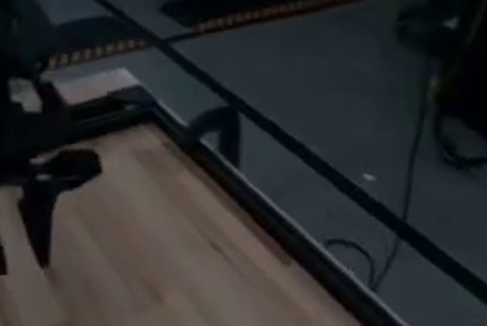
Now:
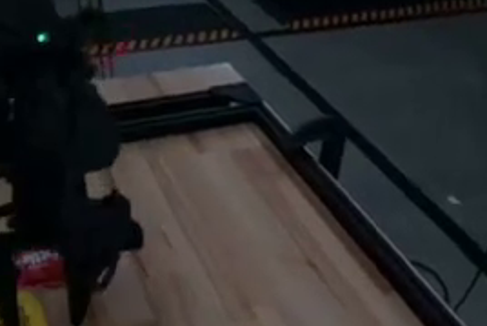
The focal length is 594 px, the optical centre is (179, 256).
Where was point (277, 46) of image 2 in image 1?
[185, 50]
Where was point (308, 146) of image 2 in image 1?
[204, 138]
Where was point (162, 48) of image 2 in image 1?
[71, 64]
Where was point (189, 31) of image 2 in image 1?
[96, 45]
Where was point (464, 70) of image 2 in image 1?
[364, 53]
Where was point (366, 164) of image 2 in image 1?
[282, 152]
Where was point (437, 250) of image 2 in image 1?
[358, 225]
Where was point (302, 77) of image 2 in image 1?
[213, 77]
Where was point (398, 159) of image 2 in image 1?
[313, 144]
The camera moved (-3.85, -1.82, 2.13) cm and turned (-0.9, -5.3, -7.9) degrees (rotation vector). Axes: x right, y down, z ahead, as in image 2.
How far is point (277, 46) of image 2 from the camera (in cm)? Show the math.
Match in image 1: (185, 50)
Lens distortion: small
With the camera's turn undone = (185, 50) rotated by (0.9, 5.3, 7.9) degrees = (270, 45)
Shift in x = 270 − 277 = -7 px, too small to triangulate
Estimated depth ≈ 304.9 cm
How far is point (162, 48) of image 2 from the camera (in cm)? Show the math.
Match in image 1: (71, 64)
Lens distortion: small
With the camera's turn undone = (71, 64) rotated by (0.9, 5.3, 7.9) degrees = (154, 46)
Shift in x = 154 − 162 = -8 px, too small to triangulate
Estimated depth ≈ 300.6 cm
